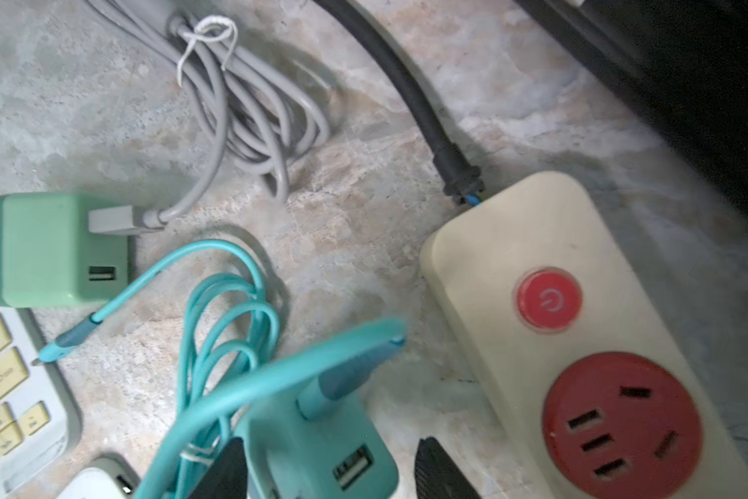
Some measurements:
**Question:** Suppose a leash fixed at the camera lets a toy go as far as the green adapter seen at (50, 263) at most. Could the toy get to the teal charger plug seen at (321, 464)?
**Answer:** yes

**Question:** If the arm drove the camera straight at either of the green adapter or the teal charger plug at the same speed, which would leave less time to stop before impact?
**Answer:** the teal charger plug

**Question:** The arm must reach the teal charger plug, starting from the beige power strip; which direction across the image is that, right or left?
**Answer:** left

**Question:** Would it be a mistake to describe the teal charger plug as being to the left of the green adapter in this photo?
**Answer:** yes

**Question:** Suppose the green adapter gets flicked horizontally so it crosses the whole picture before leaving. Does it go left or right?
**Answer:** right

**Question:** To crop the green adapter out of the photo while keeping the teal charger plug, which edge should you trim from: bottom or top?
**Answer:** top

